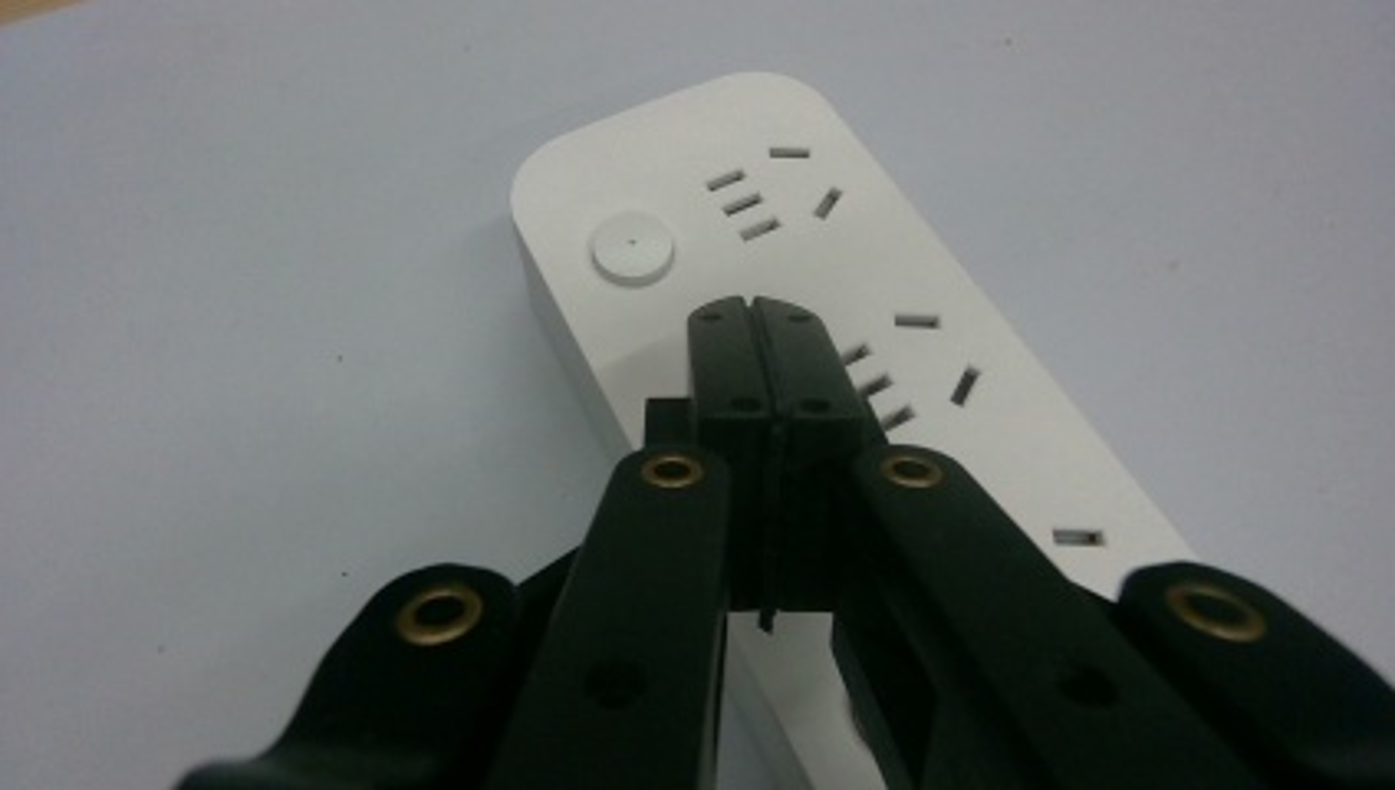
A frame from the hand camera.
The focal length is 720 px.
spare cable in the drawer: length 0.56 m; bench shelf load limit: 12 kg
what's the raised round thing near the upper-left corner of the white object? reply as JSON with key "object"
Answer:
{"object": "round white button"}
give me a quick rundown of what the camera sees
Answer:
A black gripper with its jaws closed reaches in from the bottom of the frame, with brass-coloured rings at its joints. Behind and below it is a white power strip with rounded corners, lying diagonally on a plain pale surface.
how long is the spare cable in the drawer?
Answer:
The spare cable in the drawer is 0.56 m long.
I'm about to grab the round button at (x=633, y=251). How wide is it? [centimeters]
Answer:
Roughly 1.4 cm.
